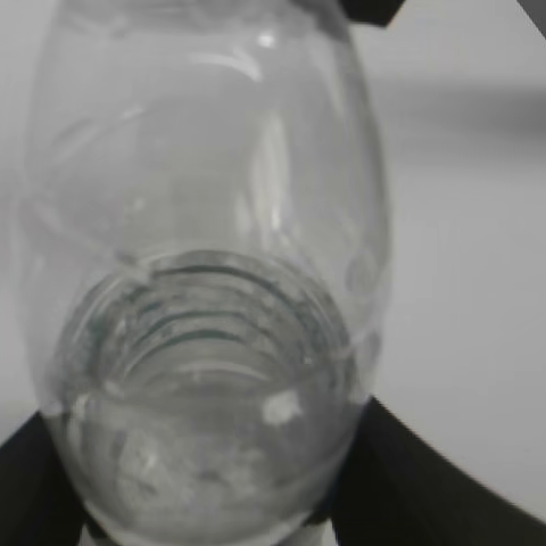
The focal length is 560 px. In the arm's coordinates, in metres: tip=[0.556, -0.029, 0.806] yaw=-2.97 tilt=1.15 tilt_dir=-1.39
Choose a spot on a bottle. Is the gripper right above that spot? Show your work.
Bottle: at (203, 243)
Spot straight below the gripper: (211, 516)
Gap right in the picture ≈ -0.003 m
Gap up in the picture ≈ 0.122 m
Picture right, in the arm's axes = (cos(yaw), sin(yaw)) = (cos(-2.97), sin(-2.97)) = (-0.985, -0.171)
Picture up, in the arm's axes = (-sin(yaw), cos(yaw)) = (0.171, -0.985)
Move = gap right × picture right + gap up × picture up = -0.003 × (-0.985, -0.171) + 0.122 × (0.171, -0.985) = (0.024, -0.120) m
Target = tip + move = (0.556, -0.029) + (0.024, -0.120) = (0.580, -0.149) m
Length of the move = √(0.024² + (-0.120)²) = 0.122 m
Lined up (within 0.02 m)? 0.122 ≥ 0.02, so no
